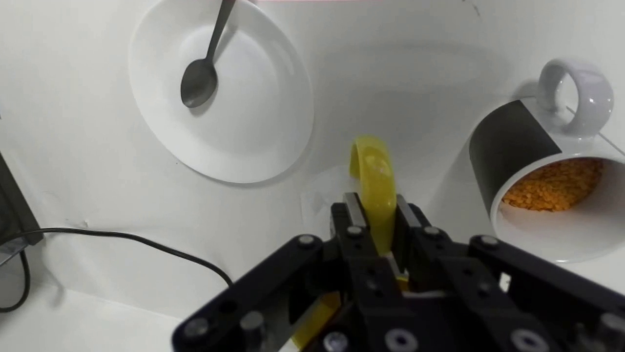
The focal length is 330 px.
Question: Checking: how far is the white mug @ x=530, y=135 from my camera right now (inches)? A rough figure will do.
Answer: 9

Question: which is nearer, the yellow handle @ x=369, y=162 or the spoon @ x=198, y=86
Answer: yellow handle

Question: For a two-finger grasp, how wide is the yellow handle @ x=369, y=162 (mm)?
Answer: 17

